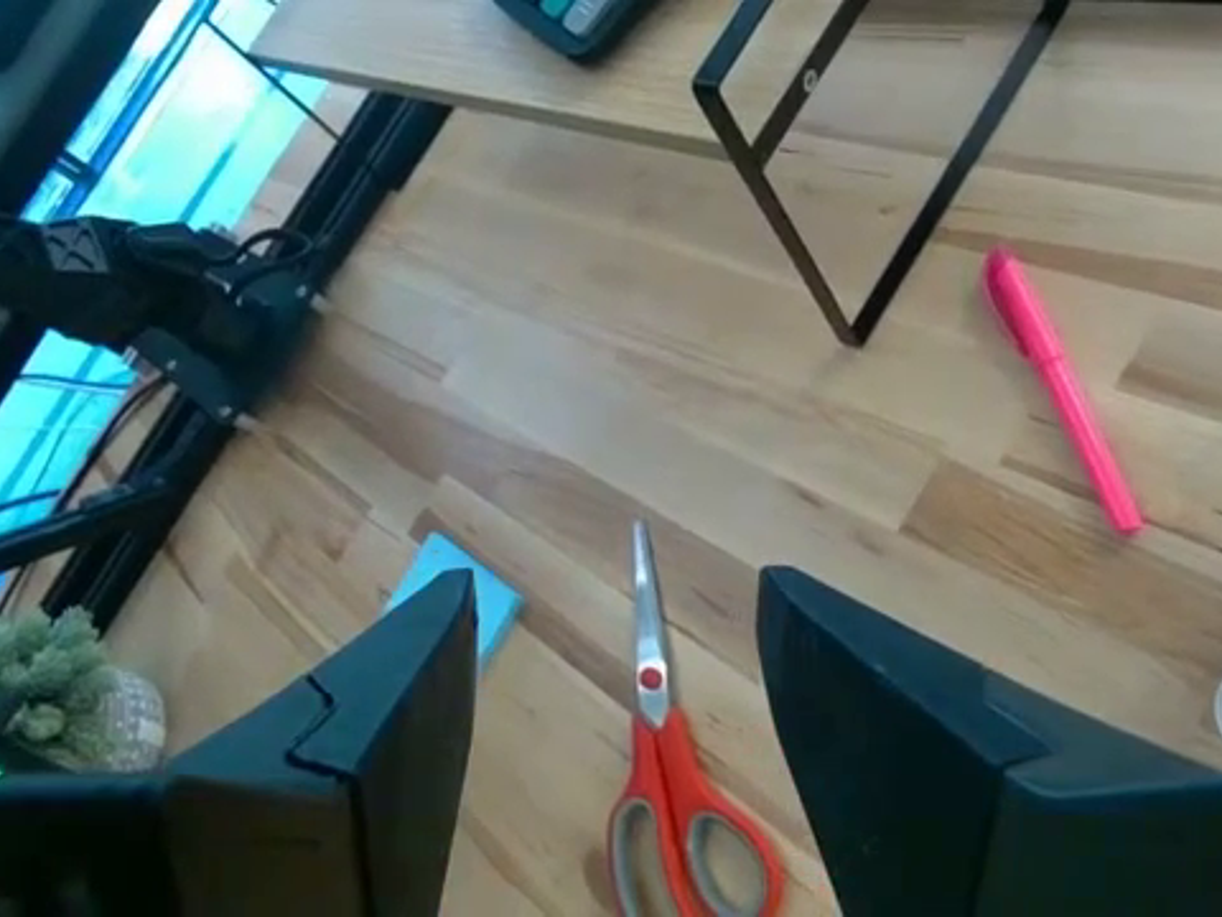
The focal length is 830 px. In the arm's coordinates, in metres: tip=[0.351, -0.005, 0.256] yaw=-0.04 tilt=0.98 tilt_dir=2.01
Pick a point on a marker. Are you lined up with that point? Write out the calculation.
Marker: at (1011, 294)
Spot straight below the gripper: (981, 782)
Error right in the image ≈ 0.055 m
Error up in the image ≈ 0.195 m
Image right, in the arm's axes = (cos(yaw), sin(yaw)) = (cos(-0.04), sin(-0.04)) = (0.999, -0.040)
Image up, in the arm's axes = (-sin(yaw), cos(yaw)) = (0.040, 0.999)
Move = error right · image right + error up · image up = 0.055 · (0.999, -0.040) + 0.195 · (0.040, 0.999) = (0.063, 0.193) m
Goal = tip + move = (0.351, -0.005) + (0.063, 0.193) = (0.414, 0.188) m
Distance to move = √(0.063² + 0.193²) = 0.203 m
Lined up (within 0.02 m)? 0.203 ≥ 0.02, so no
